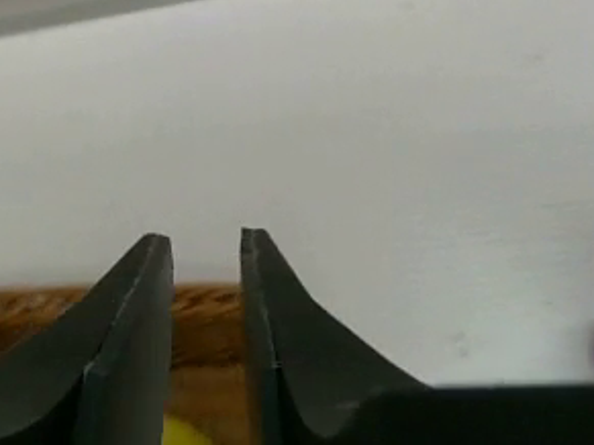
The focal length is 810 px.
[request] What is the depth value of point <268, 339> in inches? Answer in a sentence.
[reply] It's about 3.7 inches away.
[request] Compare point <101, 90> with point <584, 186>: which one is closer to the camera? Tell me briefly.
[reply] Should be point <584, 186>.
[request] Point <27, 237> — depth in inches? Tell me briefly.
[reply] 18.2 inches.
